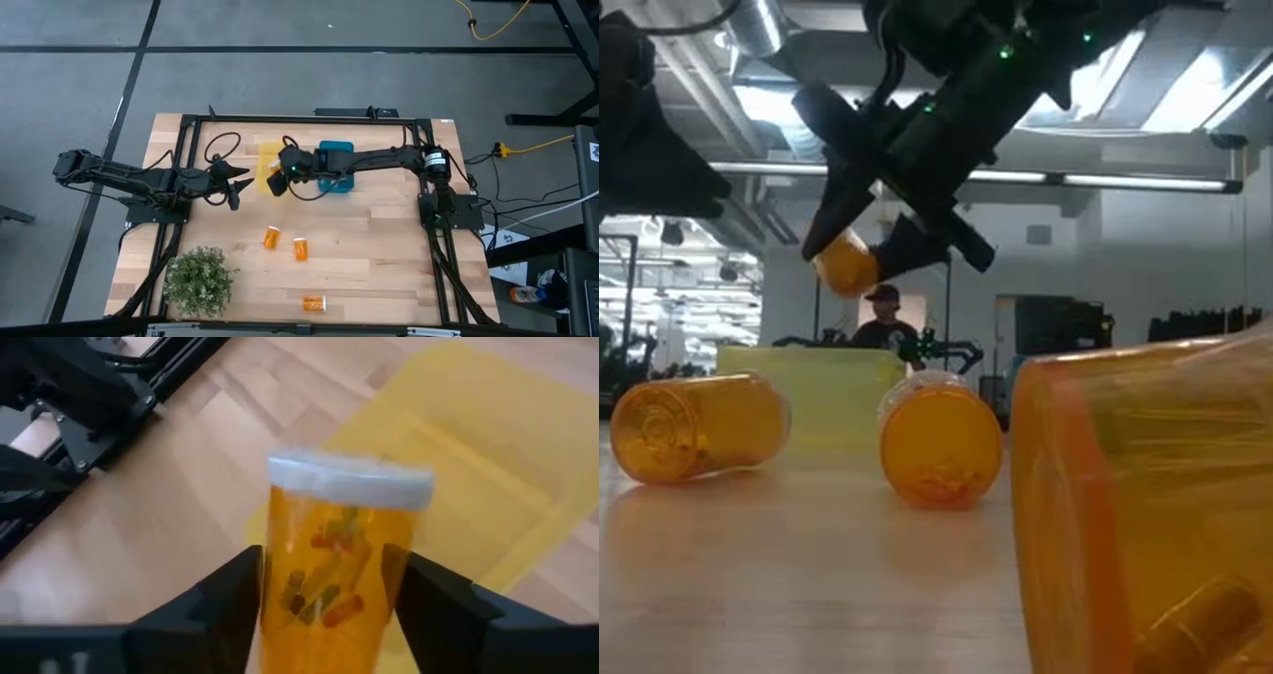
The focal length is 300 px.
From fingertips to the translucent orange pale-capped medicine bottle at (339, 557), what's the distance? The gap between the jaw tips and the translucent orange pale-capped medicine bottle at (339, 557) is about 2.8 cm.
